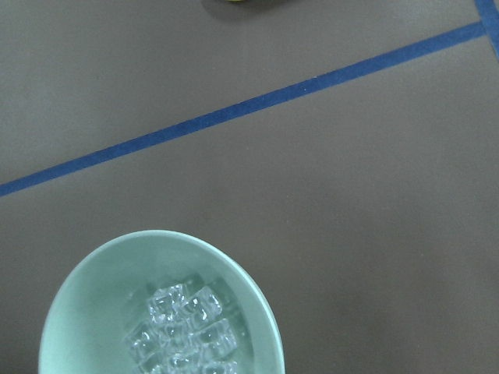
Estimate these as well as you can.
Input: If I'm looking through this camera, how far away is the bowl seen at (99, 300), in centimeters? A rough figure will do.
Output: It's about 22 centimeters away.
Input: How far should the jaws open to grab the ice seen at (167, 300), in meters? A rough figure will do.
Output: I'd estimate 0.02 meters.
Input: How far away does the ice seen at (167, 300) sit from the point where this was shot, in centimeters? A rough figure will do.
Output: Maybe 23 centimeters.
